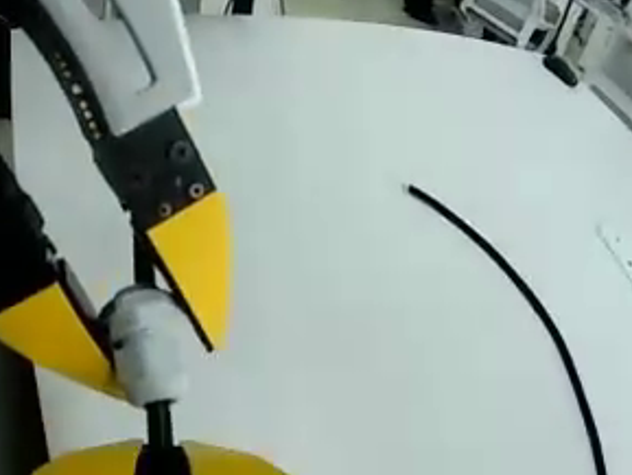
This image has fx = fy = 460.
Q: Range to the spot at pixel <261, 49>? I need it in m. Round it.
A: Its depth is about 0.50 metres.
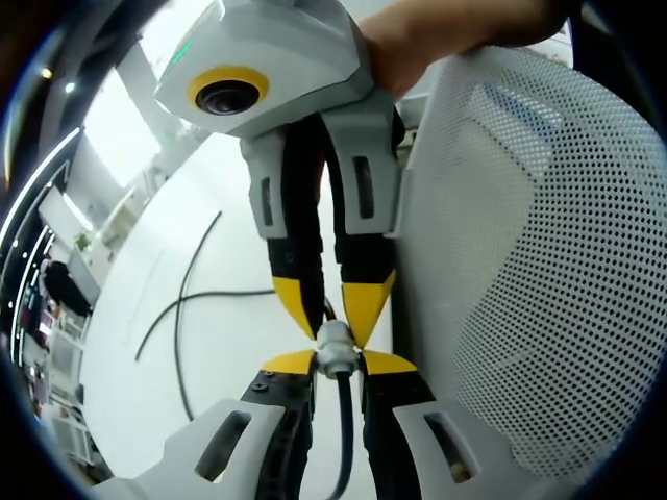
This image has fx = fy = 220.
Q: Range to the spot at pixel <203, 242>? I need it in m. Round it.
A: Its depth is about 0.41 metres.
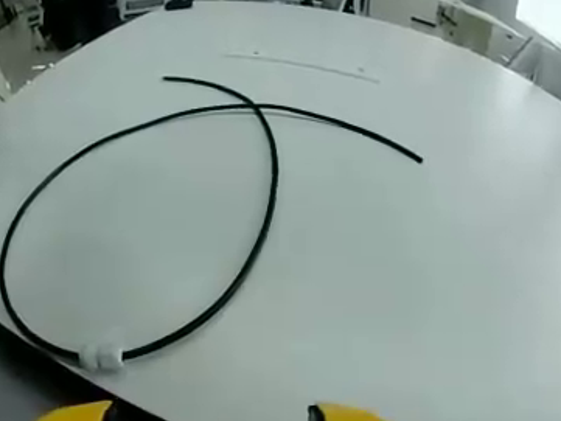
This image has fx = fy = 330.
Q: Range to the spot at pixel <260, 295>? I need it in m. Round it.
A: Its depth is about 0.24 metres.
